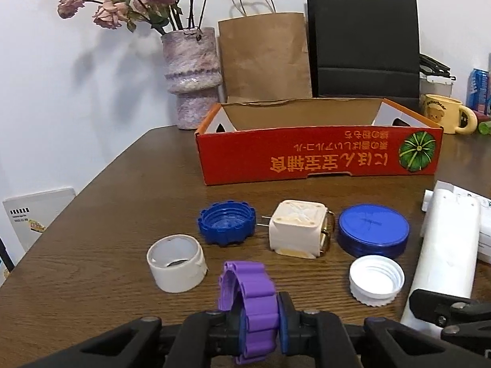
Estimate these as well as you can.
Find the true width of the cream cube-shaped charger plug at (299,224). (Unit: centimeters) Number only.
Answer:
5.0
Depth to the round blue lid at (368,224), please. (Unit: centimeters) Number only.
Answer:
25.4
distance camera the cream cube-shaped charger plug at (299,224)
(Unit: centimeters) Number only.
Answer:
23.5
